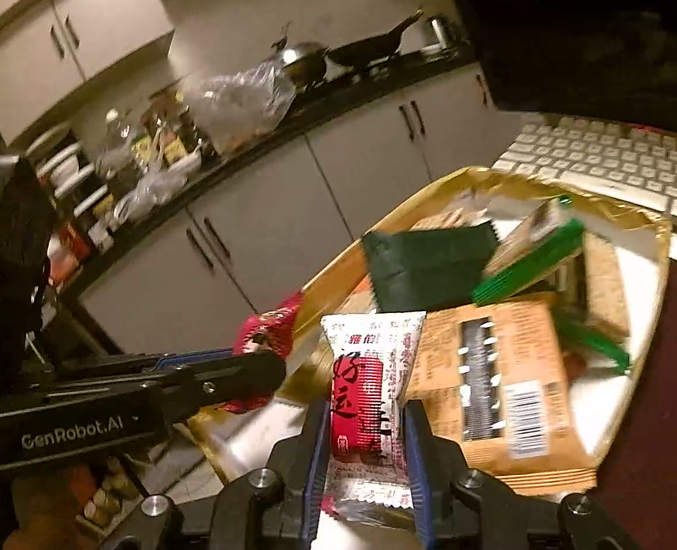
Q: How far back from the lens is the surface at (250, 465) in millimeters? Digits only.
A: 186
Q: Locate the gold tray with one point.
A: (659, 295)
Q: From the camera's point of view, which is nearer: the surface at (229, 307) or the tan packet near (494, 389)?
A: tan packet near (494, 389)
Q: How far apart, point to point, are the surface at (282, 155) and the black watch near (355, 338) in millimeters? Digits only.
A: Black watch not found
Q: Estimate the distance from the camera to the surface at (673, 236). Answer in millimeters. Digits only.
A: 187
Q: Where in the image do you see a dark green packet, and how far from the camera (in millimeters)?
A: (427, 265), 188mm
